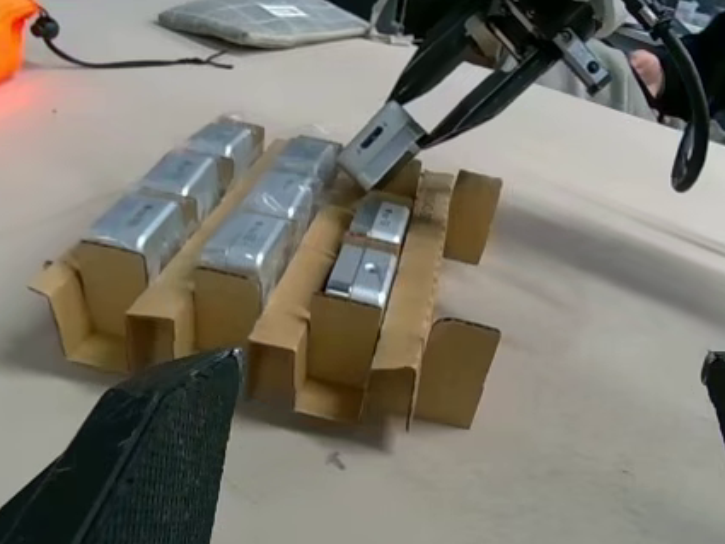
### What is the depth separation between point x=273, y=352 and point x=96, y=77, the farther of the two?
Around 30.2 cm deeper.

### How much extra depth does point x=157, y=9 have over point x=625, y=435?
About 47.5 cm further away.

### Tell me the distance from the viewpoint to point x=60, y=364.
The camera is 26.2 cm from point x=60, y=364.

